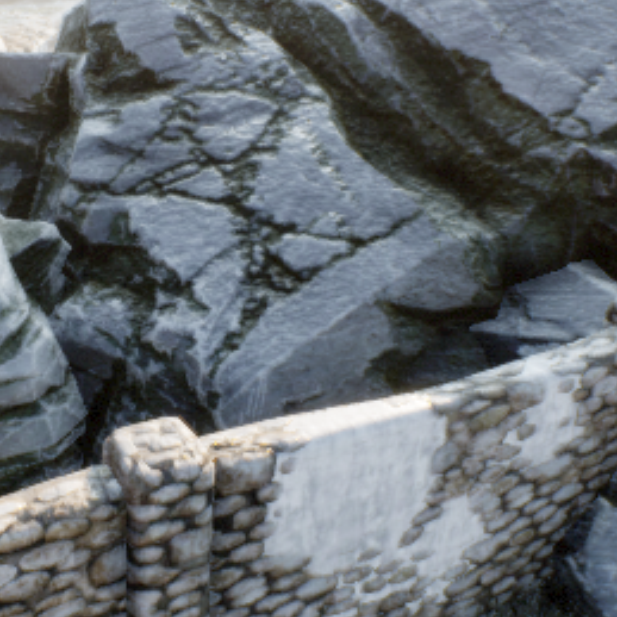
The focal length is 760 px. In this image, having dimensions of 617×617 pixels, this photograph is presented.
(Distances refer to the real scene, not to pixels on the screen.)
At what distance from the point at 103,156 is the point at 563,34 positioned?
24.2 ft

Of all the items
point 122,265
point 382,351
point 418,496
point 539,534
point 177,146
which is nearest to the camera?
point 418,496

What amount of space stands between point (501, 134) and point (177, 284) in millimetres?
5346

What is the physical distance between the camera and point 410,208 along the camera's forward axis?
10682 mm

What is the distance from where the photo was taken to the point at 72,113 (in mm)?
14708

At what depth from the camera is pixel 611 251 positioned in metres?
11.8

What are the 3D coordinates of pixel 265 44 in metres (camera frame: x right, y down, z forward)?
(-0.75, -4.62, 12.95)

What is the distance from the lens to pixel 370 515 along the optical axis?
7580 mm

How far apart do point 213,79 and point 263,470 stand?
8034 mm

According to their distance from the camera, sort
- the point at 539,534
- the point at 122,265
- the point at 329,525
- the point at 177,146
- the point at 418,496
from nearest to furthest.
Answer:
the point at 329,525
the point at 418,496
the point at 539,534
the point at 122,265
the point at 177,146

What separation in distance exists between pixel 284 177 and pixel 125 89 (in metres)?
4.29

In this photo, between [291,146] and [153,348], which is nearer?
[153,348]

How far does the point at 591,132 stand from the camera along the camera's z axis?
36.9 feet

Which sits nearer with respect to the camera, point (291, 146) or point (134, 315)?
point (134, 315)

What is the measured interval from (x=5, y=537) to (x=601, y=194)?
355 inches

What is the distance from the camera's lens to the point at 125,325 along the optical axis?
10.2 m

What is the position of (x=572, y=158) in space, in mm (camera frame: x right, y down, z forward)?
(3440, -2103, 11121)

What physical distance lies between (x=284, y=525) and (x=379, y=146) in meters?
7.13

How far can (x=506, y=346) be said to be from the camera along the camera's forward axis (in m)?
11.1

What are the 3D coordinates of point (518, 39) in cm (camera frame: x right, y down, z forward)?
(318, -427, 1245)

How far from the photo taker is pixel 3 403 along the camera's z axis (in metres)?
9.14

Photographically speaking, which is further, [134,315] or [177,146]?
[177,146]

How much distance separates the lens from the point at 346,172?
11059 mm
